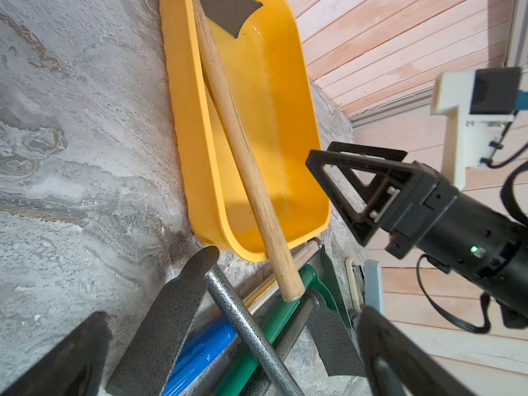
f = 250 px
The speckled grey shaft at (225, 296) sits 24.0 centimeters from the camera.
To be in line with the speckled grey shaft at (225, 296), the fingertips should slide 0.6 centimeters left.
